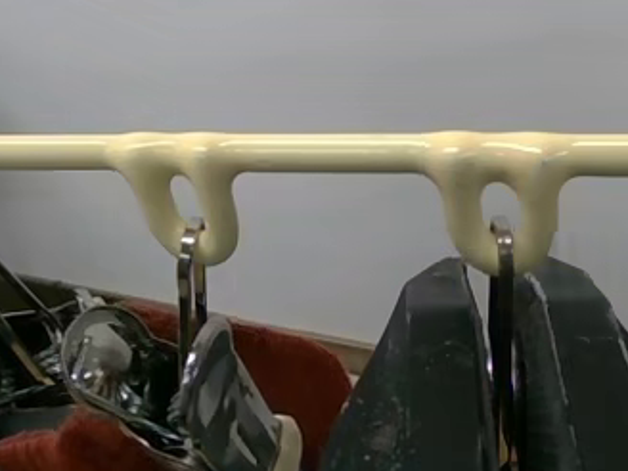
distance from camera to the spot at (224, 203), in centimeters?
10.8 centimeters
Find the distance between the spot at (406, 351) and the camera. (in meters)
0.075 meters
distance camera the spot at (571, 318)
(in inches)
3.0 inches
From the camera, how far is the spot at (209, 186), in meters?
0.107 meters
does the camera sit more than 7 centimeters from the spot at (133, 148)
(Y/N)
Y
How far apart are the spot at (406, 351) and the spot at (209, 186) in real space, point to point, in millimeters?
43 millimeters
